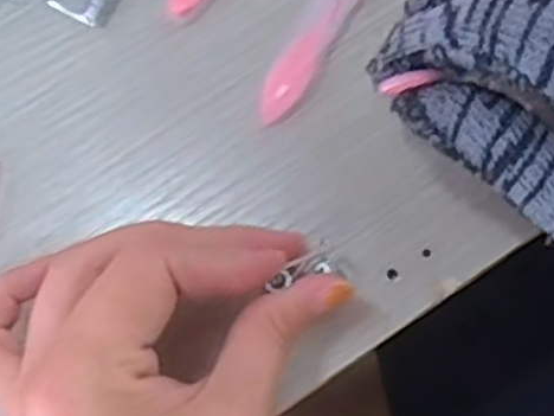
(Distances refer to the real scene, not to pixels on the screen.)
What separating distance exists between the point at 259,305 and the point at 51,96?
0.382ft

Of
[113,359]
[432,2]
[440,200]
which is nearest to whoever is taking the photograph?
[113,359]

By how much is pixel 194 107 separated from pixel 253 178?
33mm

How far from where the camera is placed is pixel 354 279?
284 mm

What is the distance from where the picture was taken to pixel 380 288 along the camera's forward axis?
0.926ft

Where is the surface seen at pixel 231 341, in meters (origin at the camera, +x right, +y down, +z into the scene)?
(-0.013, 0.037, 0.242)

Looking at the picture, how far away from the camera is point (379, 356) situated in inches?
20.23

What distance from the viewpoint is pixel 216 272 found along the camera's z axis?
236 millimetres

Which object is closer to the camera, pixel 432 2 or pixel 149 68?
pixel 432 2

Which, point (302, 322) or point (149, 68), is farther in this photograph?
point (149, 68)

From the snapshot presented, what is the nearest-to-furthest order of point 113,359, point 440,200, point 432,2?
point 113,359 < point 432,2 < point 440,200

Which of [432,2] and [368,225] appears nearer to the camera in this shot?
[432,2]

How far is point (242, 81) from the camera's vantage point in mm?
302

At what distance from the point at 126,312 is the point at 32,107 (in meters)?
0.118

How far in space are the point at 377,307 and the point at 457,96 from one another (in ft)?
0.271

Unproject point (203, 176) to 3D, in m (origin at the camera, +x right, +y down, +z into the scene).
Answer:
(-0.025, -0.011, 0.297)

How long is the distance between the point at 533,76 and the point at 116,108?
0.152m

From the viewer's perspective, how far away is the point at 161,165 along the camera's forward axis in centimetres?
29.9

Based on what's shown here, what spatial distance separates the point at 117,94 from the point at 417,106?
0.391 feet

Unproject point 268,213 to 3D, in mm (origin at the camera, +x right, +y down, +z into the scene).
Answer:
(-3, 2, 292)

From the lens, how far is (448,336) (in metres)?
0.501

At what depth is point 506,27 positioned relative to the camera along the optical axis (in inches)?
8.35

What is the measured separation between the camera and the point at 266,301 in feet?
0.812
